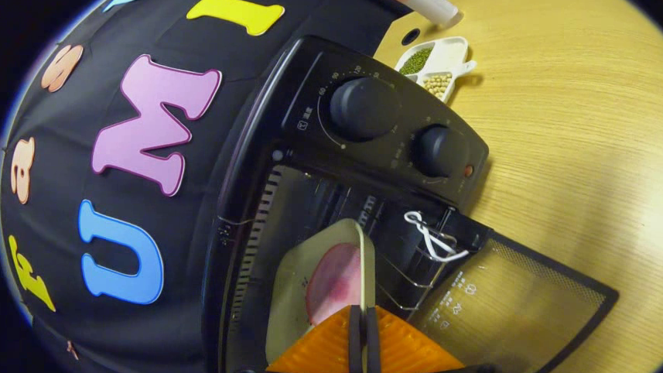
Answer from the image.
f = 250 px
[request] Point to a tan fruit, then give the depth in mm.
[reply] I'd need a view that shows the tan fruit, and this one doesn't.
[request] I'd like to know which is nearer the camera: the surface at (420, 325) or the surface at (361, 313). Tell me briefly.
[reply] Pretty sure it's the surface at (361, 313).
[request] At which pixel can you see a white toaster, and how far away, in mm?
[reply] I can't see the white toaster here.
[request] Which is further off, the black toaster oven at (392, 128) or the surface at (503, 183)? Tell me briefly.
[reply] The more distant is the surface at (503, 183).
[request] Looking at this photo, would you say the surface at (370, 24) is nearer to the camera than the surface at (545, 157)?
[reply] no
